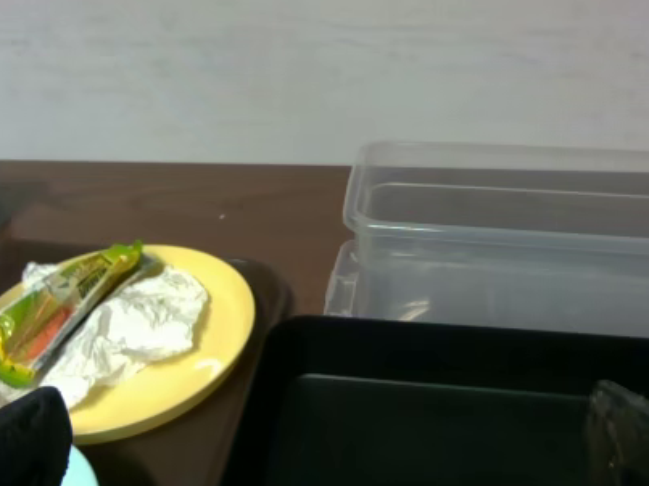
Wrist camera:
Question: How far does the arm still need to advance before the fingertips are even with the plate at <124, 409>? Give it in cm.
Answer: 15.8 cm from the fingertips.

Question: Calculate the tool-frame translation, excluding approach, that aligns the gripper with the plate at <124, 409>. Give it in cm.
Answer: You'd move 11.0 cm to the left and 14.1 cm down.

